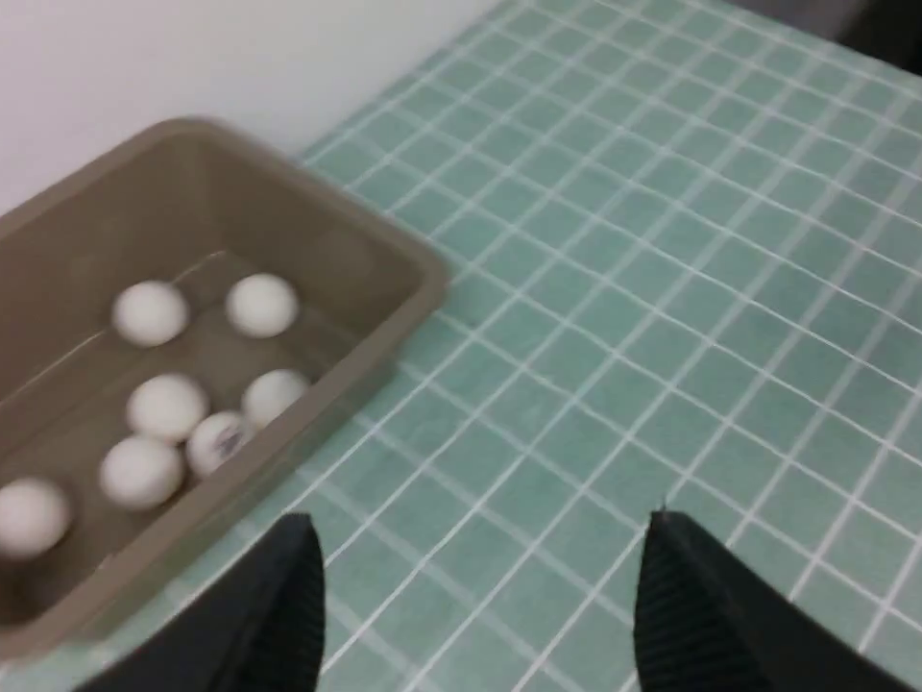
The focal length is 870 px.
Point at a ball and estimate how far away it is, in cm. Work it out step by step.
Location: (151, 306)
Opposite edges: (116, 330), (182, 297)
Apparent span = sqrt((182 - 116)^2 + (330 - 297)^2) = 74 px
True span: about 4.2 cm
Distance from the camera = focal length * true span / apparent span = 870 * 4.2 / 74 = 49.4 cm
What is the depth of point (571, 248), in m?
0.564
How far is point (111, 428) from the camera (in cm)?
47.8
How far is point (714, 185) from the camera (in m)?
0.605
